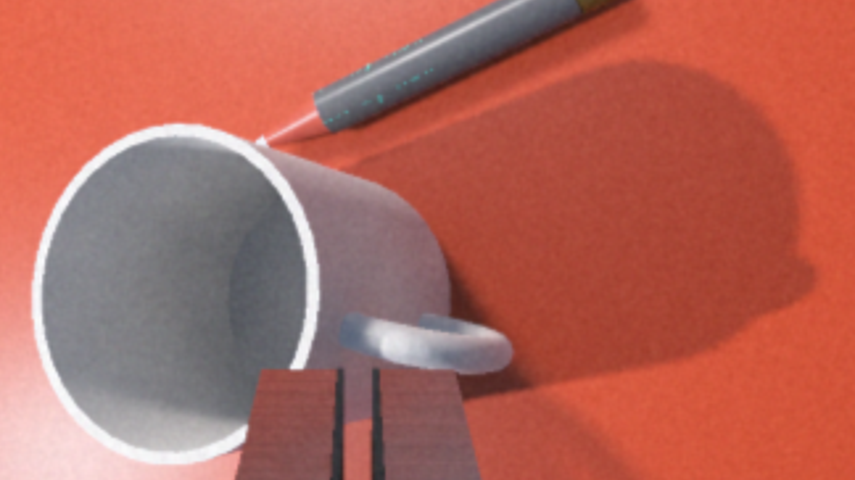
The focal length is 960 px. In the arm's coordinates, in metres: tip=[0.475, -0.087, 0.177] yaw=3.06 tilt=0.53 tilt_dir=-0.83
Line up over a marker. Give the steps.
Marker: pixel (455, 48)
Where the gripper would land: (607, 363)
Error right in the picture ≈ -0.045 m
Error up in the picture ≈ 0.106 m
Picture right, in the arm's axes = (cos(yaw), sin(yaw)) = (cos(3.06), sin(3.06)) = (-0.997, 0.082)
Picture up, in the arm's axes = (-sin(yaw), cos(yaw)) = (-0.082, -0.997)
Move = error right × picture right + error up × picture up = -0.045 × (-0.997, 0.082) + 0.106 × (-0.082, -0.997) = (0.036, -0.109) m
Target = tip + move = (0.475, -0.087) + (0.036, -0.109) = (0.511, -0.196) m
Length of the move = √(0.036² + (-0.109)²) = 0.115 m
Lined up before moving (within 0.02 m)? 0.115 ≥ 0.02, so no
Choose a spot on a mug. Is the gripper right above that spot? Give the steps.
Mug: pixel (225, 291)
Where the gripper would land: (607, 363)
Error right in the picture ≈ -0.140 m
Error up in the picture ≈ 0.025 m
Picture right, in the arm's axes = (cos(yaw), sin(yaw)) = (cos(3.06), sin(3.06)) = (-0.997, 0.082)
Picture up, in the arm's axes = (-sin(yaw), cos(yaw)) = (-0.082, -0.997)
Move = error right × picture right + error up × picture up = -0.140 × (-0.997, 0.082) + 0.025 × (-0.082, -0.997) = (0.138, -0.036) m
Target = tip + move = (0.475, -0.087) + (0.138, -0.036) = (0.613, -0.123) m
Length of the move = √(0.138² + (-0.036)²) = 0.143 m
Lined up (within 0.02 m)? 0.143 ≥ 0.02, so no
